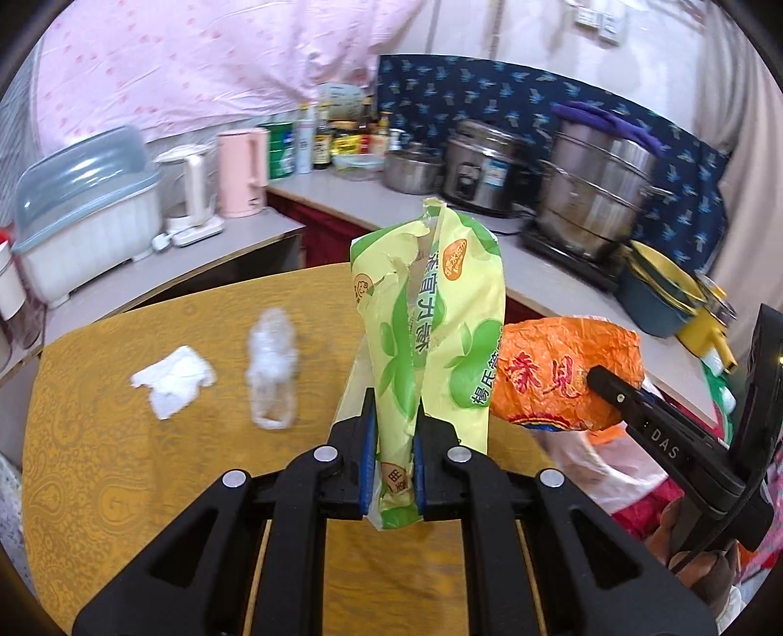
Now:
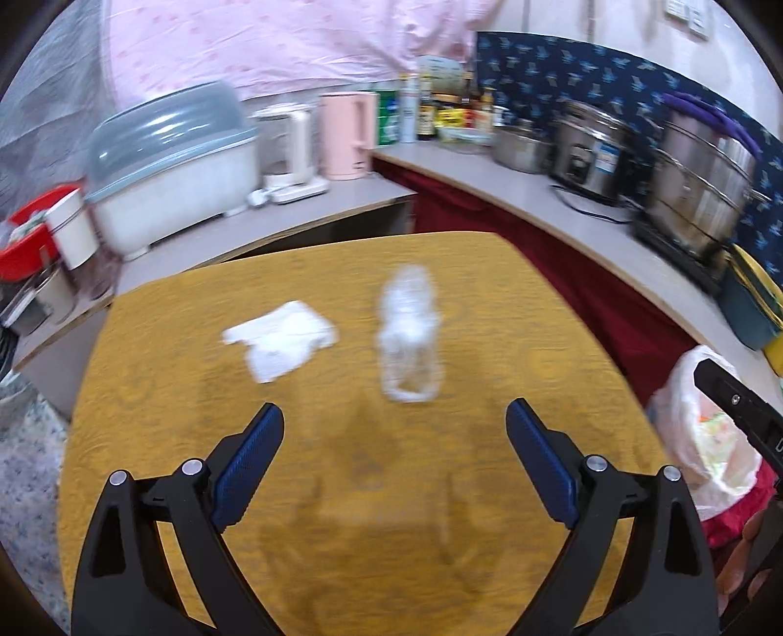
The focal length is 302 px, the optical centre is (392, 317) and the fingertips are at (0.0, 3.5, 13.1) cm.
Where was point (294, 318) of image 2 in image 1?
[183, 362]
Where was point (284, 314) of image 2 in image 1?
[175, 359]
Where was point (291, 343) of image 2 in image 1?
[181, 384]
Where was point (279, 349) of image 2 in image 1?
[172, 390]
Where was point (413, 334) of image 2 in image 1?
[272, 371]
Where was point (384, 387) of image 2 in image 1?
[253, 417]
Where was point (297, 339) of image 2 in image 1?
[186, 380]
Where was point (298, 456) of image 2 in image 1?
[192, 479]
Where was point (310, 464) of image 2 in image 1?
[200, 485]
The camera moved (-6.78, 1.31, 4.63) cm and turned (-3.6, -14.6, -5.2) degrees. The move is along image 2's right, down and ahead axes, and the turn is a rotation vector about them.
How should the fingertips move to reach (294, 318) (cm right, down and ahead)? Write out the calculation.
Same point in image 1: (183, 362)
Lens distortion: too large to triangulate
Estimated depth ≈ 30.4 cm
Right of the camera ≈ -10.2 cm
Down from the camera ≈ 0.1 cm
Offset = (right, down, depth) - fingertips = (-10.2, 0.1, 30.4) - (0.0, 3.5, 13.1) = (-10.2, -3.4, 17.3) cm
Between the fingers? no
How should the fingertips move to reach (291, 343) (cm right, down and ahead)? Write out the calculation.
Same point in image 1: (181, 384)
Lens distortion: too large to triangulate
Estimated depth ≈ 29.1 cm
Right of the camera ≈ -10.2 cm
Down from the camera ≈ 2.6 cm
Offset = (right, down, depth) - fingertips = (-10.2, 2.6, 29.1) - (0.0, 3.5, 13.1) = (-10.2, -0.9, 16.0) cm
Between the fingers? no
